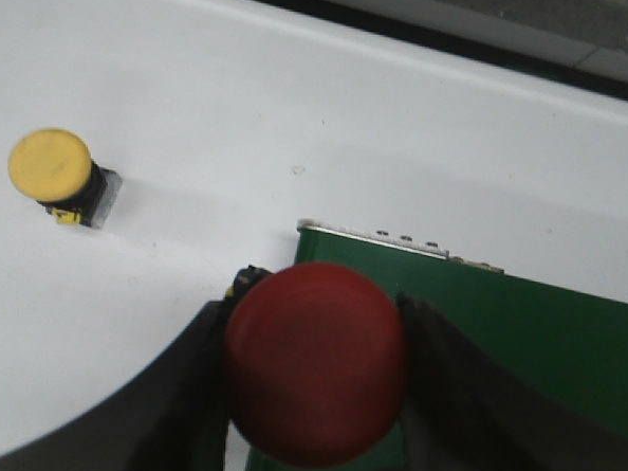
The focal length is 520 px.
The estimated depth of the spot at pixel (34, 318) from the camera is 31.1 centimeters.
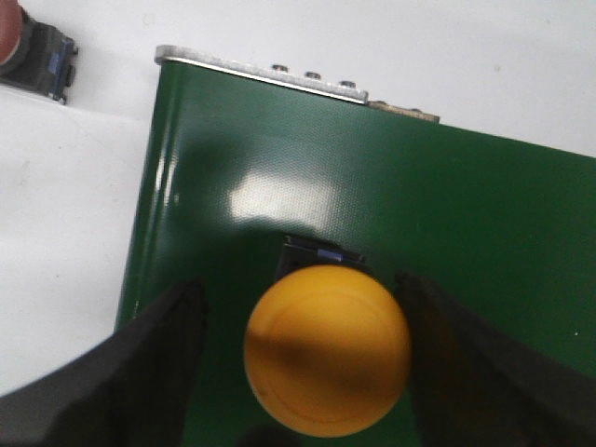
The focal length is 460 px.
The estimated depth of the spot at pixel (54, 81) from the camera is 20.5 centimeters.
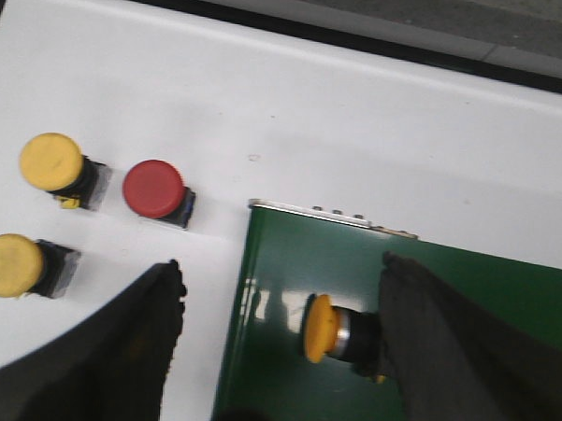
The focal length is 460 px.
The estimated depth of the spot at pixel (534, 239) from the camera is 38.8 centimeters.
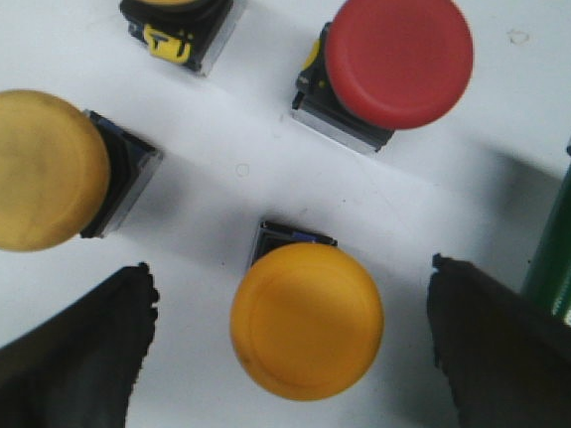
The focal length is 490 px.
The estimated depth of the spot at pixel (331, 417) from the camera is 20.4 centimeters.
